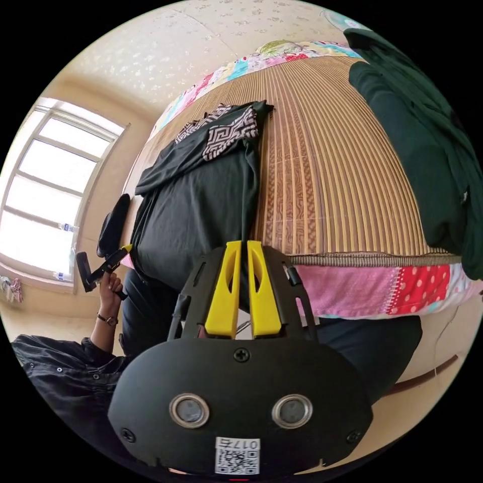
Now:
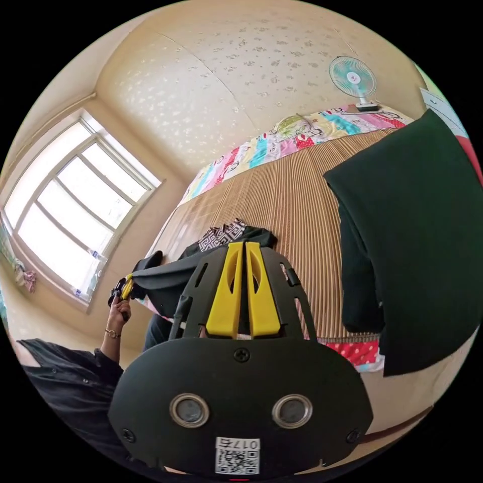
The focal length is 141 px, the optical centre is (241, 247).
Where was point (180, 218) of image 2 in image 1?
[146, 155]
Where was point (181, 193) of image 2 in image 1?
[148, 133]
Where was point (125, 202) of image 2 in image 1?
[88, 161]
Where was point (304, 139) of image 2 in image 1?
[295, 54]
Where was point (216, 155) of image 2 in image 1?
[185, 86]
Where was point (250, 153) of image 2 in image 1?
[227, 73]
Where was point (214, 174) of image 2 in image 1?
[184, 102]
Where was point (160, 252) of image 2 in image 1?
[126, 195]
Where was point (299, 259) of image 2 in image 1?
[320, 138]
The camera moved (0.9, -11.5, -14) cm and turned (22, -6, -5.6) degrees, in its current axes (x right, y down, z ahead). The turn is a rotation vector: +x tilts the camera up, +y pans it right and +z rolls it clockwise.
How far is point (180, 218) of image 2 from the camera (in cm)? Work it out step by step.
Same point in image 1: (146, 155)
Lens distortion: too large to triangulate
Estimated depth ≈ 106.7 cm
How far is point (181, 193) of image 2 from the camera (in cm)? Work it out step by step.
Same point in image 1: (148, 133)
Lens distortion: too large to triangulate
Estimated depth ≈ 186.8 cm
